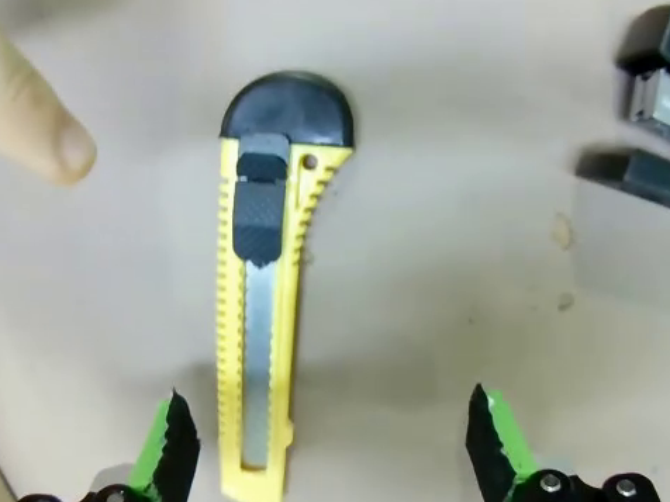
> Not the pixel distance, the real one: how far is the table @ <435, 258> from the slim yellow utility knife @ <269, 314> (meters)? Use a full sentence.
The Euclidean distance from the table @ <435, 258> to the slim yellow utility knife @ <269, 314> measures 0.052 meters.
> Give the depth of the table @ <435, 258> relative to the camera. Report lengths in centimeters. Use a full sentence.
From the viewpoint of this photo, the table @ <435, 258> is 15.0 centimeters away.
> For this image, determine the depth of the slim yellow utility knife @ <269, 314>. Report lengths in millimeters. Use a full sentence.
The z-distance from the camera to the slim yellow utility knife @ <269, 314> is 151 millimeters.
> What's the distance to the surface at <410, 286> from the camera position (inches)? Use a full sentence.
The surface at <410, 286> appears at a camera distance of 6.0 inches.
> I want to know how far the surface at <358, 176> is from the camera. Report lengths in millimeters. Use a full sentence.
The surface at <358, 176> has a depth from the camera of 146 millimeters.
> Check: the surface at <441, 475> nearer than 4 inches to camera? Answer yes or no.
no
